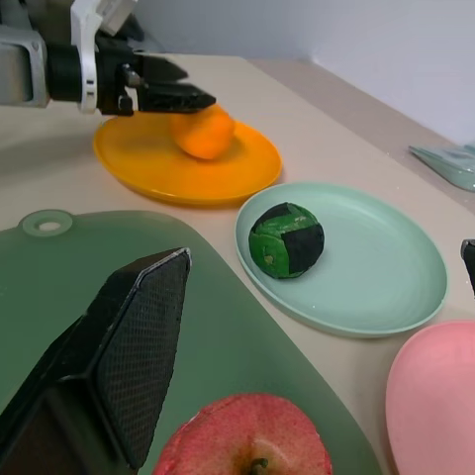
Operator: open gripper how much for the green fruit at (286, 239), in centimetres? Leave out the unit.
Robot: 6.0
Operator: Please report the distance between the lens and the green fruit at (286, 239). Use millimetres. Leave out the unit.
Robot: 299
